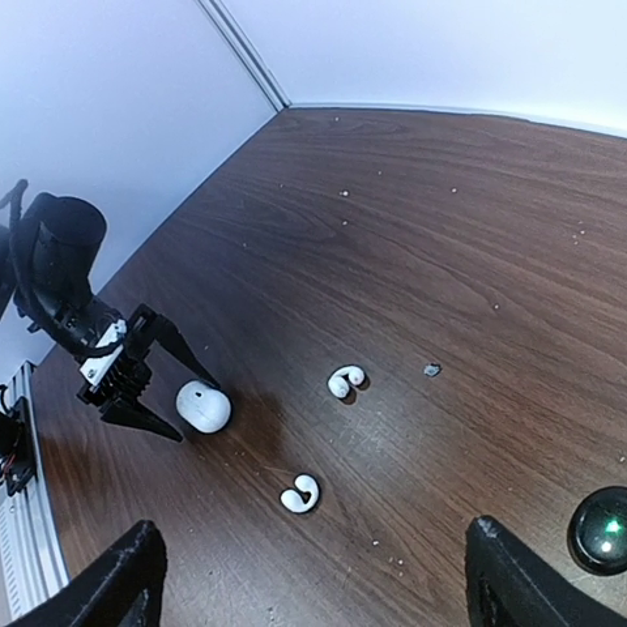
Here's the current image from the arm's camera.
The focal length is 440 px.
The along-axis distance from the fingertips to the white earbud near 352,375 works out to 22.6 cm.
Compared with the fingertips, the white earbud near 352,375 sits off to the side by 3.1 cm to the right.
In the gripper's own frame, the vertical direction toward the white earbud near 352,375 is down.
